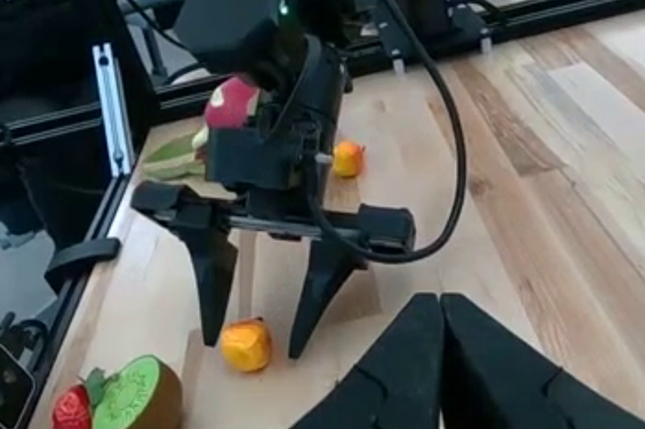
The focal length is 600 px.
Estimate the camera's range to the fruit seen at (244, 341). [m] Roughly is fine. 0.36
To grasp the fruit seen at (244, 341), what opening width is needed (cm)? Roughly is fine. 3
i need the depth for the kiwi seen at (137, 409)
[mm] 323
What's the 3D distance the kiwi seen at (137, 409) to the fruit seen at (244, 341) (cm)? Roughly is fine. 7
